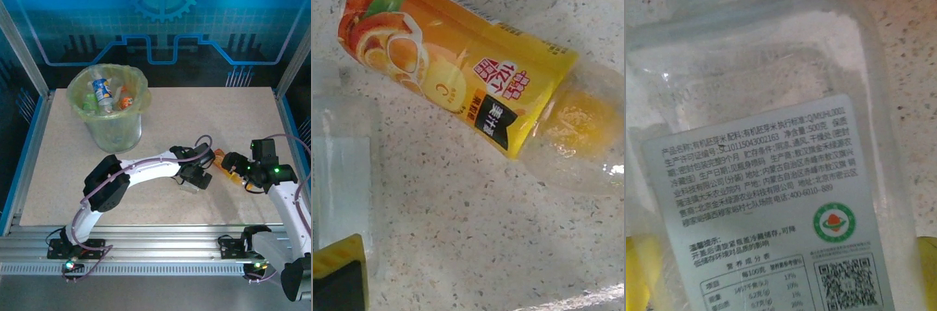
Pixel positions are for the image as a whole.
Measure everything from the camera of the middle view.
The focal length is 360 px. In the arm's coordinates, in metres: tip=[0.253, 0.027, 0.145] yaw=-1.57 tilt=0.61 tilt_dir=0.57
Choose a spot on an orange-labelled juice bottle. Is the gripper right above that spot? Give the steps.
Orange-labelled juice bottle: at (468, 83)
Going straight down, the gripper lands at: (534, 175)
Gap right in the image: about -0.022 m
Gap up in the image: about 0.051 m
Image right, in the arm's axes = (cos(yaw), sin(yaw)) = (cos(-1.57), sin(-1.57)) = (0.001, -1.000)
Image up, in the arm's axes = (-sin(yaw), cos(yaw)) = (1.000, 0.001)
Move = gap right * image right + gap up * image up = -0.022 * (0.001, -1.000) + 0.051 * (1.000, 0.001) = (0.051, 0.022) m
Target = tip + move = (0.253, 0.027) + (0.051, 0.022) = (0.304, 0.049) m
Distance to move = sqrt(0.051^2 + 0.022^2) = 0.056 m
Lined up (within 0.02 m)? 0.056 >= 0.02, so no
